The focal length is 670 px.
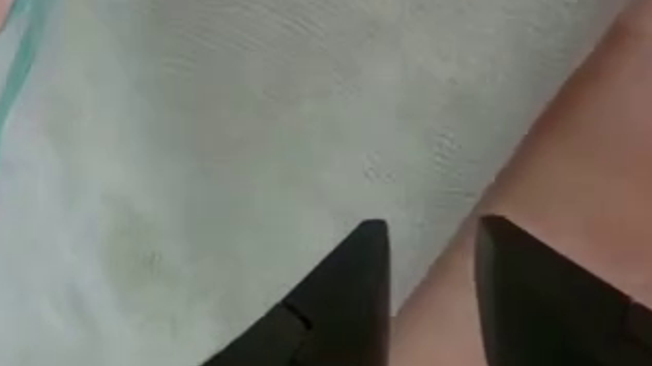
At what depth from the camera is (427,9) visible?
5.76 inches

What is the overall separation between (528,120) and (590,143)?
0.014 m

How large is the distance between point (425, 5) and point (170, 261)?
0.385 feet

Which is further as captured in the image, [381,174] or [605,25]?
[381,174]

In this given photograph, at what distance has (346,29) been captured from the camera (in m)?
0.160

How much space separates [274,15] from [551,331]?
0.120 meters

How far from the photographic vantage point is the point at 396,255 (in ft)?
0.548

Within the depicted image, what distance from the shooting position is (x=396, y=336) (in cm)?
17.6

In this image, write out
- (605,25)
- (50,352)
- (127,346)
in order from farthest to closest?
(50,352) → (127,346) → (605,25)

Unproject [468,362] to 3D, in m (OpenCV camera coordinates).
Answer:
(0.035, 0.044, 0.165)

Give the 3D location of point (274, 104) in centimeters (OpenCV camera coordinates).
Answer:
(-1.3, -2.1, 17.8)

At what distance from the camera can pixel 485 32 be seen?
0.140m

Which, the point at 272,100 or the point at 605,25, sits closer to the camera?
the point at 605,25

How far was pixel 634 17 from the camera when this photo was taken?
12.6cm

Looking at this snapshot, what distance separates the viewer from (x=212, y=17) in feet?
0.597

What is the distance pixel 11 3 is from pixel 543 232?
209mm

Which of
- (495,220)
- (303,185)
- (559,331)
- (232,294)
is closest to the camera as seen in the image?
(559,331)

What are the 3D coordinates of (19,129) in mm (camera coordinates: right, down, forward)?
(-112, -20, 251)

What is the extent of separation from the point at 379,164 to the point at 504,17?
0.047 metres

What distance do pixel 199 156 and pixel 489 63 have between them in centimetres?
9.3

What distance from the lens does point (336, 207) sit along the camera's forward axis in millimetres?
174

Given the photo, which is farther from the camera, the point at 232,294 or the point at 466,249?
the point at 232,294

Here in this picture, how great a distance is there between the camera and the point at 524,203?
0.486 feet
